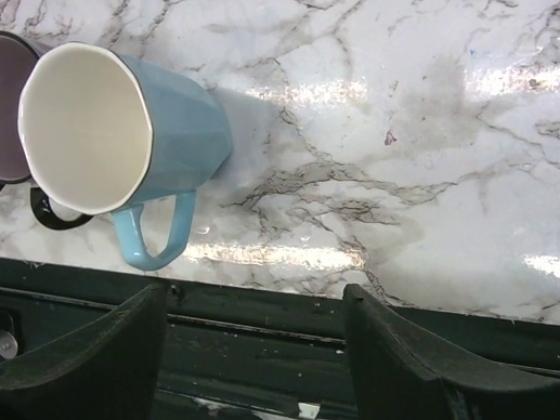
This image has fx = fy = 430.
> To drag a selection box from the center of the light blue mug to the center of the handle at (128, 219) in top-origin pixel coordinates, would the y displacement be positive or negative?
positive
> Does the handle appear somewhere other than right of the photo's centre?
yes
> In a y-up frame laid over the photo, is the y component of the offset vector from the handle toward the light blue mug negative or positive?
positive
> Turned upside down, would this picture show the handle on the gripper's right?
yes
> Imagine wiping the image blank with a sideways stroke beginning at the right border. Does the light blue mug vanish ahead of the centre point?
no
